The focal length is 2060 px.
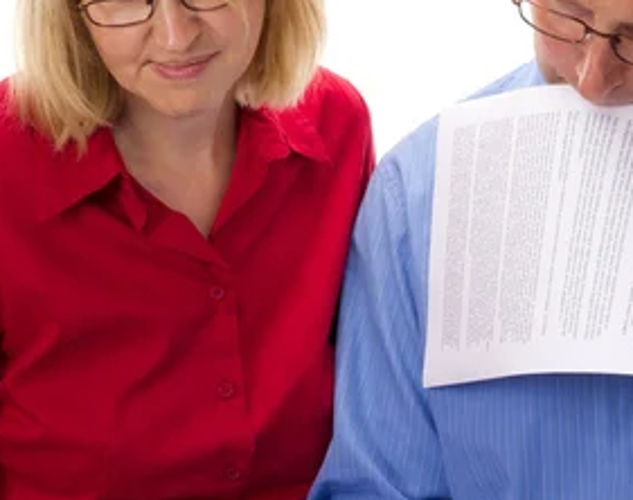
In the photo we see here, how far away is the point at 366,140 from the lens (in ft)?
7.55

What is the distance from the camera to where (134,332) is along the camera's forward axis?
82.6 inches

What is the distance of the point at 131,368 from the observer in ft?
6.88

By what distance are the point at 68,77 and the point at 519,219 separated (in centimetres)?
47

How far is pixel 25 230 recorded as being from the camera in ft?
6.72

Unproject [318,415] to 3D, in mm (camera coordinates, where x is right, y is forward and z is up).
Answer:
(2, 2162, -173)

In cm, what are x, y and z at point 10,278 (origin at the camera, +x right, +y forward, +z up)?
(-30, 203, -3)

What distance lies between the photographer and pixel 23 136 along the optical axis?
6.80ft

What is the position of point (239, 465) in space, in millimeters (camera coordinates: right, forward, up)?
(-78, 2119, -220)

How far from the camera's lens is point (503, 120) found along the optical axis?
2018 mm

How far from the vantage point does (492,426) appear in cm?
203

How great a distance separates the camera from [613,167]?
1.95 meters

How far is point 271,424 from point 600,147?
0.45 m

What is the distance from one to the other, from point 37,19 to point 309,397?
0.47 meters

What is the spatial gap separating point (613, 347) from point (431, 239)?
0.82ft

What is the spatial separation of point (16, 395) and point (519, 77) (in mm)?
607

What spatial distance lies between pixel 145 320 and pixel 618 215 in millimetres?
495

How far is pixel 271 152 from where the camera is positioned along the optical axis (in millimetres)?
2153
